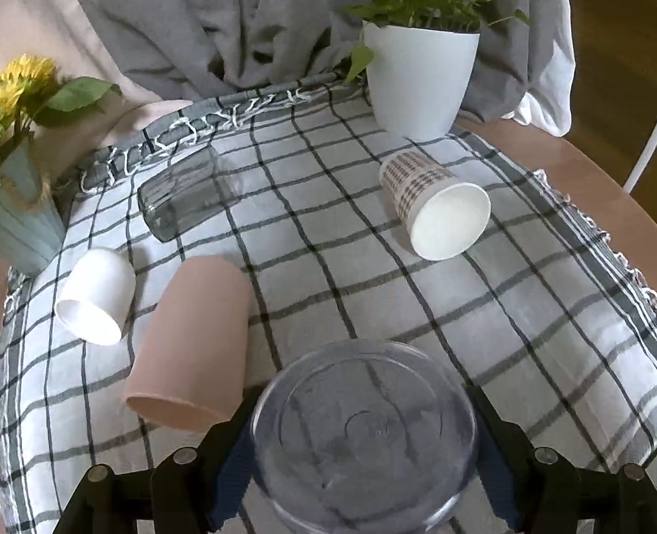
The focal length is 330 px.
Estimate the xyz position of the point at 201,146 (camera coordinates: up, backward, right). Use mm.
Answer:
(173, -421, -181)

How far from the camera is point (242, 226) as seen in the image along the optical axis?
0.314 metres

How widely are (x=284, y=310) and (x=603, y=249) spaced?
326 mm

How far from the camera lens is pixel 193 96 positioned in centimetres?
44.5

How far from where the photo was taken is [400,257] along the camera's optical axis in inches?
10.72

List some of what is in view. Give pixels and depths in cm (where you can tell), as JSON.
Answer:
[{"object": "small white cup", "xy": [96, 297], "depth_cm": 20.9}, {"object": "checked cloth", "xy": [529, 318], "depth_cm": 22.3}, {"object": "pink cup", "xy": [192, 345], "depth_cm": 16.9}, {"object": "grey glass", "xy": [181, 201]}, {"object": "clear plastic cup", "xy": [366, 449]}, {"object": "patterned paper cup", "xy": [435, 211], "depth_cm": 23.1}]

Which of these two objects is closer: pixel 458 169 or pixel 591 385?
pixel 591 385

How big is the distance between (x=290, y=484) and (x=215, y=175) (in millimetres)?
302

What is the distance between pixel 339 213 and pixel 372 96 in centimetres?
20.2

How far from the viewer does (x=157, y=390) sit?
143 mm

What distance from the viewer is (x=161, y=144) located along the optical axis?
0.411m

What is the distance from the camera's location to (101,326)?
0.718 ft

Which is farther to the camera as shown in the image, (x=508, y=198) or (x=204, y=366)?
(x=508, y=198)

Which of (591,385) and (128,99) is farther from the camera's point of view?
(128,99)

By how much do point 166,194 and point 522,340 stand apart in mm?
338

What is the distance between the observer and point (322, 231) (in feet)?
0.979

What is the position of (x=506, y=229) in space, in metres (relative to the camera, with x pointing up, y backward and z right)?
(0.041, -0.284, 0.170)

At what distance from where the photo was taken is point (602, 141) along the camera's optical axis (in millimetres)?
353
